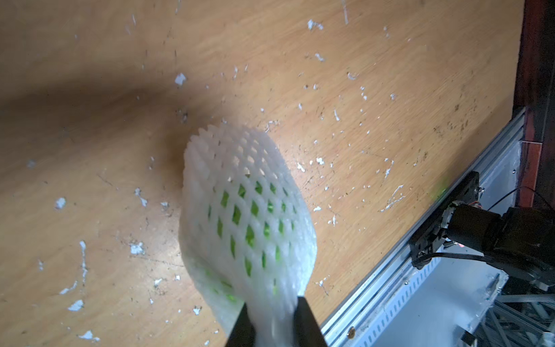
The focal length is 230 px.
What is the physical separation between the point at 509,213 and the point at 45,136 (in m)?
0.54

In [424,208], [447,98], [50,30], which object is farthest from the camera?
[424,208]

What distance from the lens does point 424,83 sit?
0.30 metres

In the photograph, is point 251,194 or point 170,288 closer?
point 251,194

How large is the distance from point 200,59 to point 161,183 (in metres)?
0.09

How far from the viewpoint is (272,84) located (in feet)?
0.62

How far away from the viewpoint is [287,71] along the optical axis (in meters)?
0.20

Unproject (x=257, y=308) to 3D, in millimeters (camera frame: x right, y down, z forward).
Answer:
(-7, 44, 77)

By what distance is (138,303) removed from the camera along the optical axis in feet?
0.56

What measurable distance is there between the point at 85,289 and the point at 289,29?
23.4cm

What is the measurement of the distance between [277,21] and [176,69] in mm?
86

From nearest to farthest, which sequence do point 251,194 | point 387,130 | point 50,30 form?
point 251,194 → point 50,30 → point 387,130

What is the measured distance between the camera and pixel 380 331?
394mm

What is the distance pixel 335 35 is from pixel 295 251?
197mm

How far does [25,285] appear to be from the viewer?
0.13 meters

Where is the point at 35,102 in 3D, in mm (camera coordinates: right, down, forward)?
(-130, -36, 119)

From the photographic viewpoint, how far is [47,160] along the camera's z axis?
0.13m

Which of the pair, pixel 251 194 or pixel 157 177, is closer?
pixel 251 194

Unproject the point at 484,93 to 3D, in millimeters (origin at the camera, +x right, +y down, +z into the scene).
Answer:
(348, -127, 397)

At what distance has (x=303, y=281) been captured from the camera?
0.09 meters

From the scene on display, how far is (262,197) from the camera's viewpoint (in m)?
0.10

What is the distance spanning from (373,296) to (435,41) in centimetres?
34.2

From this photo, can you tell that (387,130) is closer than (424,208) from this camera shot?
Yes
